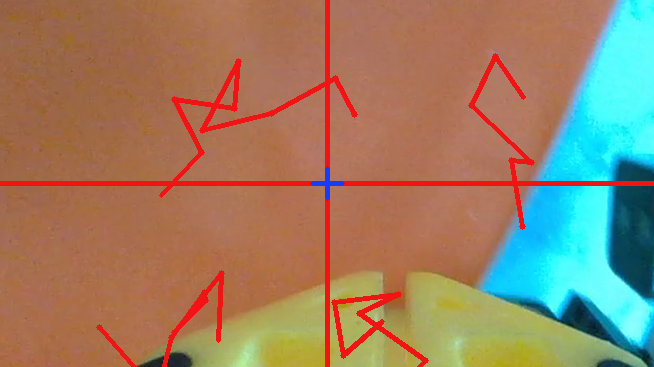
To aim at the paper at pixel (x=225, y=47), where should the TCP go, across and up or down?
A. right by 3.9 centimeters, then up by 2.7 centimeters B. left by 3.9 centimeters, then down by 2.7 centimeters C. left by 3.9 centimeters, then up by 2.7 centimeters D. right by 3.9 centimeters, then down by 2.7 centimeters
C

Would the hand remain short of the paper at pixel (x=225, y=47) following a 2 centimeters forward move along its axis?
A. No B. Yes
B

